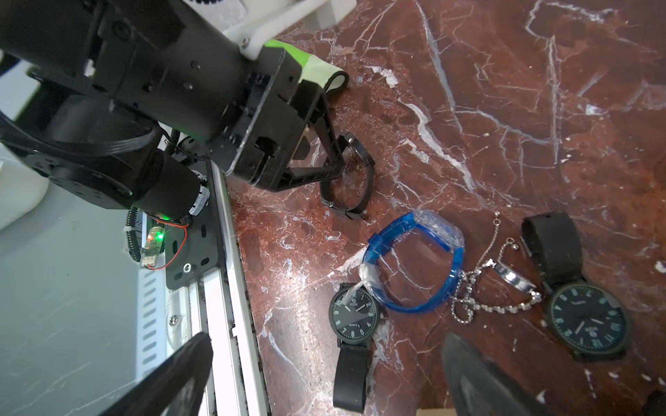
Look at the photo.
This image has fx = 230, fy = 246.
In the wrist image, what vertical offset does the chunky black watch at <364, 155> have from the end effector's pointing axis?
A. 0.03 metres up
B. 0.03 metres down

A

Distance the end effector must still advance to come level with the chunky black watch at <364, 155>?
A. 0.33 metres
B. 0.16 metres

B

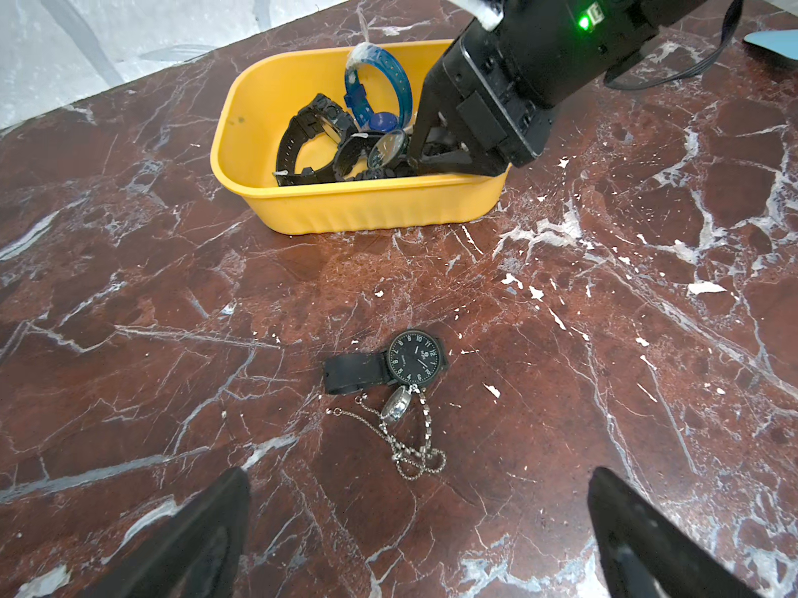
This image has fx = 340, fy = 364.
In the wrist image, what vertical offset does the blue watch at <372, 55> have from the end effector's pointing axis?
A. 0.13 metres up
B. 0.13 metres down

A

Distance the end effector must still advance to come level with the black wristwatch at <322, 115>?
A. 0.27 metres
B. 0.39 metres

A

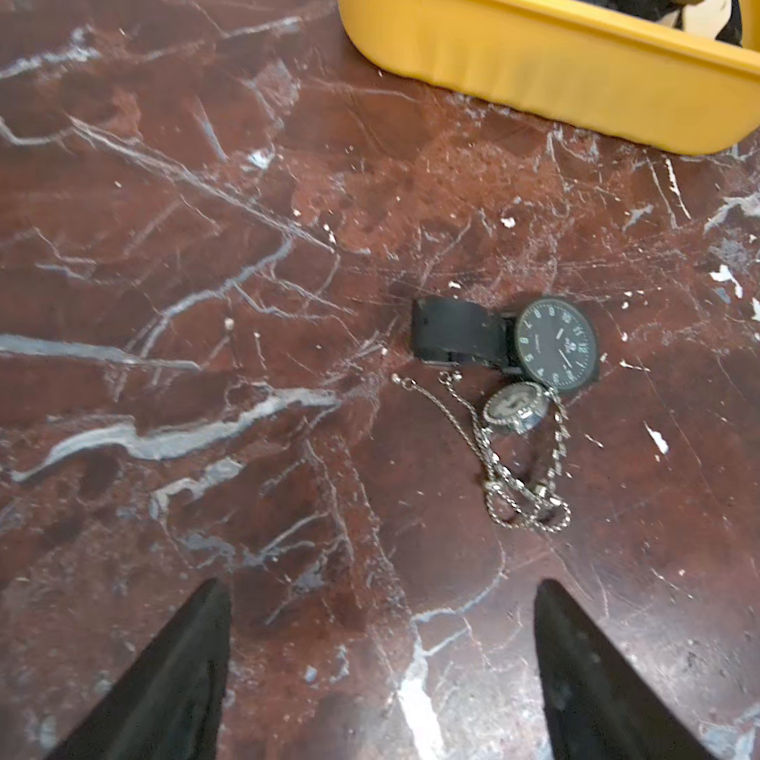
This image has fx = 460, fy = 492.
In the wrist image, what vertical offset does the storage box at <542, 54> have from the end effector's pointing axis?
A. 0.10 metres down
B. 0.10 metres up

B

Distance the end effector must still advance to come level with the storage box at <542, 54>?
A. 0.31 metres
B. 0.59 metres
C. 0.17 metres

C

